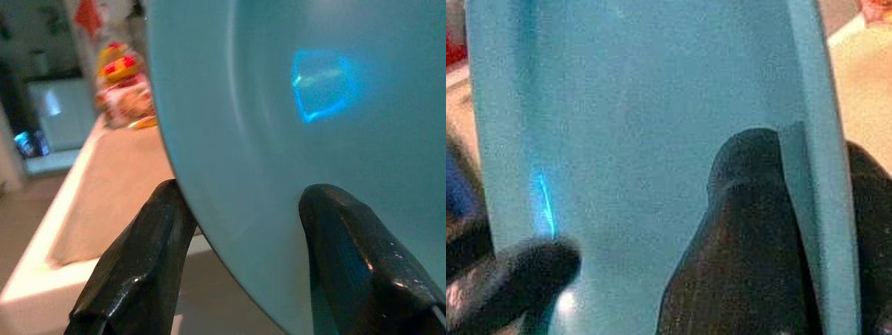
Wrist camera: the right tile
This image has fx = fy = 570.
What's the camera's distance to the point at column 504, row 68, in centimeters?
Relative to the camera, the point at column 504, row 68 sits at a depth of 22.8 centimeters.
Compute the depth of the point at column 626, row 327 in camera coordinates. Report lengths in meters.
Seen from the camera, the point at column 626, row 327 lies at a depth of 0.197 meters.
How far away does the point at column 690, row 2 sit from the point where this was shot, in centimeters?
From the lens, the point at column 690, row 2 is about 11.7 centimeters away.
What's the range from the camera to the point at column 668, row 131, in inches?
The point at column 668, row 131 is at a depth of 5.4 inches.
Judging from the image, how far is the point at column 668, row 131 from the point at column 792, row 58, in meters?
Between the point at column 668, row 131 and the point at column 792, row 58, the distance is 0.081 meters.
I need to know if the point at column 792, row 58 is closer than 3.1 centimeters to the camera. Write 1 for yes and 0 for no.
0
